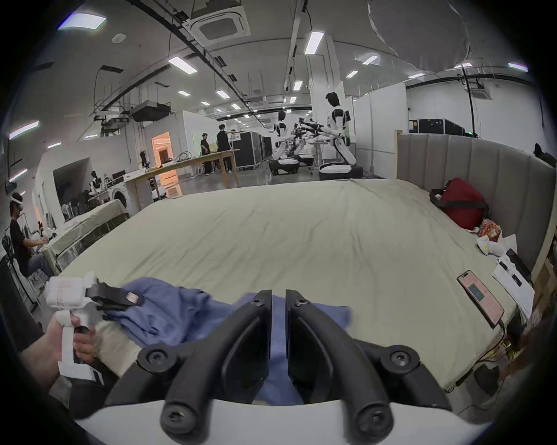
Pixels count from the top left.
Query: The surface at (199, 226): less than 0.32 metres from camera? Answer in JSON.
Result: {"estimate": false}
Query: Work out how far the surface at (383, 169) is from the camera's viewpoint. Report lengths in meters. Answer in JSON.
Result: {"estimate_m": 2.56}
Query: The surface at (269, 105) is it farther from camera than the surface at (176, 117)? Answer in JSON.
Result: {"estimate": true}
